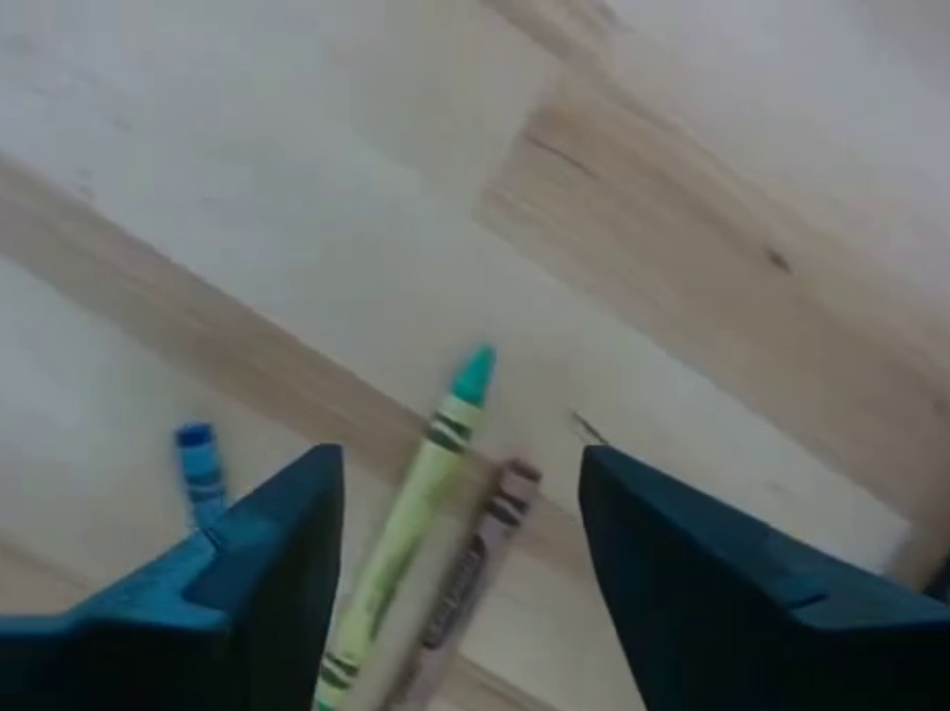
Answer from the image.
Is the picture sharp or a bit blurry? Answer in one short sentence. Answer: The picture is a bit blurry.
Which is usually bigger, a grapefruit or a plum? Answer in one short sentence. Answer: A grapefruit is usually bigger than a plum.
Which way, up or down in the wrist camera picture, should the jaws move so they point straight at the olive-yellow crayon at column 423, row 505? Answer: down
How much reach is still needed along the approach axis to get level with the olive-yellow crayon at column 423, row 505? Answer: approx. 4.1 centimeters
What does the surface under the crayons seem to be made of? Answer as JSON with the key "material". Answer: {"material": "wood"}
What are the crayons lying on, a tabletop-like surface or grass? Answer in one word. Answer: Tabletop
